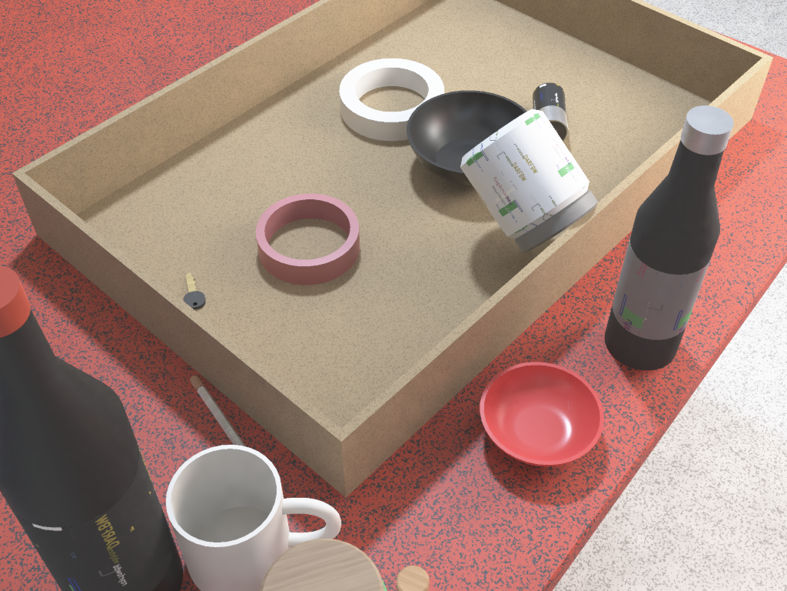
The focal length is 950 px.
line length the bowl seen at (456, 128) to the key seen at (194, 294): 12.5 inches
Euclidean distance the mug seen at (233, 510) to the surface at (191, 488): 2.2 inches
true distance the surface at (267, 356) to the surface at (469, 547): 9.0 inches
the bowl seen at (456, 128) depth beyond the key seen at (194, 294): 5.3 inches
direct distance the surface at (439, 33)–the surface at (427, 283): 15.2 inches
